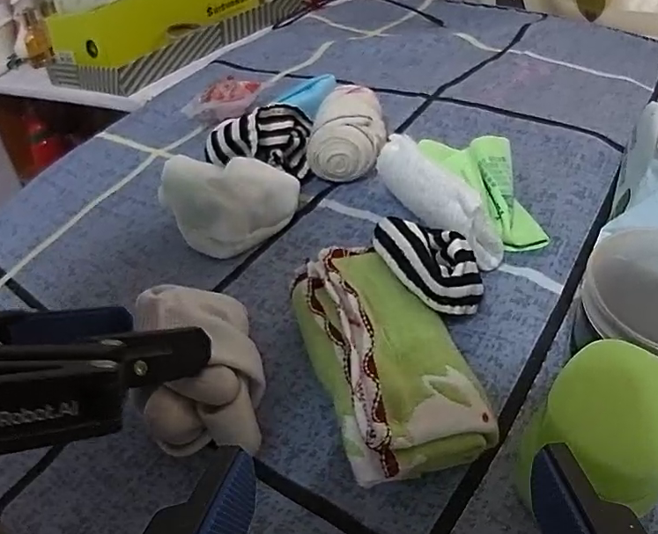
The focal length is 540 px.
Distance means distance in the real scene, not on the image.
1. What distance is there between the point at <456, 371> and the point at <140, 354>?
4.6 inches
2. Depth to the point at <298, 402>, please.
9.2 inches
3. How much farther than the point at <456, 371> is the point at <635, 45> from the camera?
12.4 inches
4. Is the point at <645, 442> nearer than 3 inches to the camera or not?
no
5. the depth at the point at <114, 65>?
23.5 inches
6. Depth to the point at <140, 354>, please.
6.9 inches
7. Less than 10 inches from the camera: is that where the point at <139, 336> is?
yes
